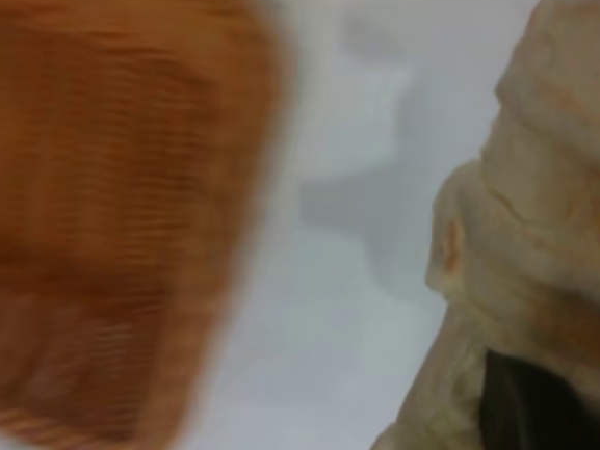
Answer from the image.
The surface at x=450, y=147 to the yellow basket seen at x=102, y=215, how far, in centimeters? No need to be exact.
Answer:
17 cm
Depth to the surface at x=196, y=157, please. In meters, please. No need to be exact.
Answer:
0.30 m
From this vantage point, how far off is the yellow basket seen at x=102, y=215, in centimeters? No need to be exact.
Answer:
31 cm
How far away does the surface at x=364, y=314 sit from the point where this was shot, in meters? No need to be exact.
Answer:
0.33 m
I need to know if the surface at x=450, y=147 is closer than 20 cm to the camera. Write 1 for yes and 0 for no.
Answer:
0
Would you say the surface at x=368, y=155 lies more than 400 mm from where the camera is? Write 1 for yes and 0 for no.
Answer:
0
